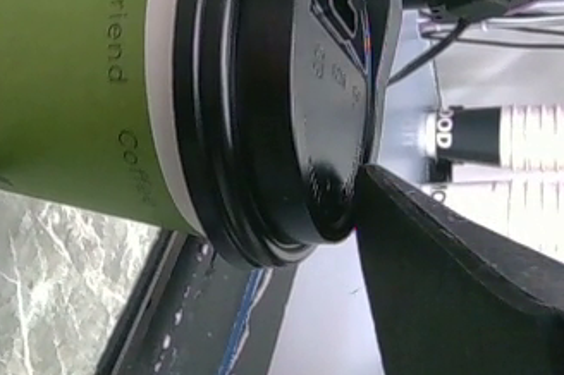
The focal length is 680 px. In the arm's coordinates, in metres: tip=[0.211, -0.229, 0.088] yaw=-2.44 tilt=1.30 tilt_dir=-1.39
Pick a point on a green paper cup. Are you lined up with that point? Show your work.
Green paper cup: pixel (55, 45)
Where the gripper would land if it went straight down: (166, 177)
Offset right in the picture ≈ -0.031 m
Offset up in the picture ≈ 0.025 m
Picture right, in the arm's axes = (cos(yaw), sin(yaw)) = (cos(-2.44), sin(-2.44)) = (-0.764, -0.645)
Picture up, in the arm's axes = (-sin(yaw), cos(yaw)) = (0.645, -0.764)
Move = offset right × picture right + offset up × picture up = -0.031 × (-0.764, -0.645) + 0.025 × (0.645, -0.764) = (0.040, 0.001) m
New position = tip + move = (0.211, -0.229) + (0.040, 0.001) = (0.251, -0.228) m
Distance to move = √(0.040² + 0.001²) = 0.040 m
Lined up (within 0.02 m)? 0.040 ≥ 0.02, so no
